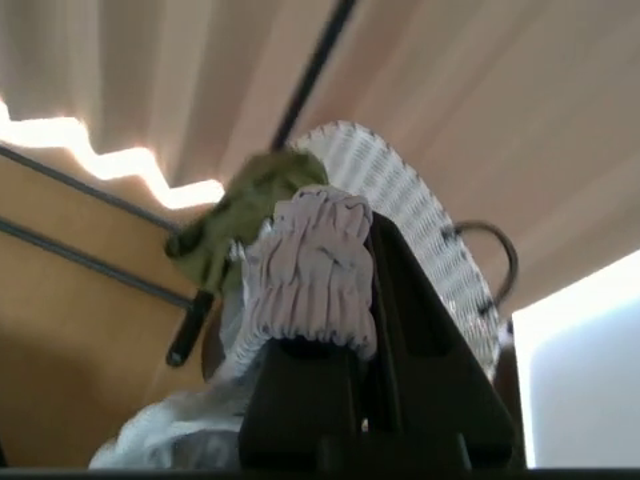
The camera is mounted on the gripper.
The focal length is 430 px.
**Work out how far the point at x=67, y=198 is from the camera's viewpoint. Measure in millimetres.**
866

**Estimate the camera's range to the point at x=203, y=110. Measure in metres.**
0.889

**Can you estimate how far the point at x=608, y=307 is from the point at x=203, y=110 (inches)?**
37.2

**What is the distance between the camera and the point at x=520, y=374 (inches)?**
42.0

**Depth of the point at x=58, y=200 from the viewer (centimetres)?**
85.6

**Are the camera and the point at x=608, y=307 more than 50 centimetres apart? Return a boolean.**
True

